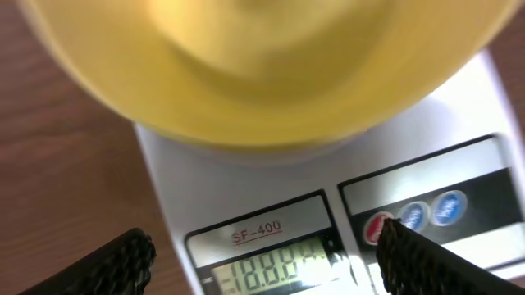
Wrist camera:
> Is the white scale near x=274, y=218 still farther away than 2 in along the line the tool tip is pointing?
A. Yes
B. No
B.
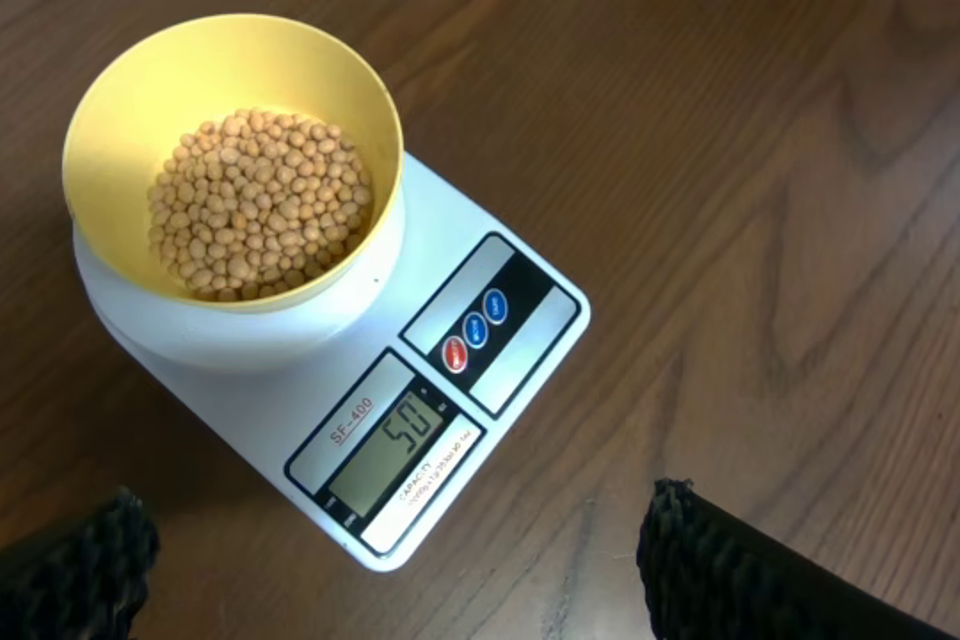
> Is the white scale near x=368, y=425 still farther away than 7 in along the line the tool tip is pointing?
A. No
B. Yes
A.
